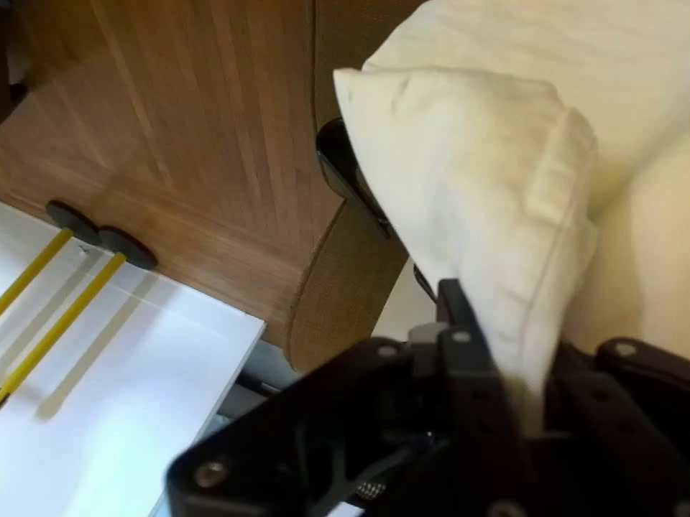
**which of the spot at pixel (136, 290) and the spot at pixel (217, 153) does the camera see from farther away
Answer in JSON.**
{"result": "spot at pixel (136, 290)"}

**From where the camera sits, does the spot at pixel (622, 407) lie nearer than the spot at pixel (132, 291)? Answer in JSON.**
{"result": true}

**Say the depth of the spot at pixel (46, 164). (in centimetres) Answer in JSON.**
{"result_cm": 258}

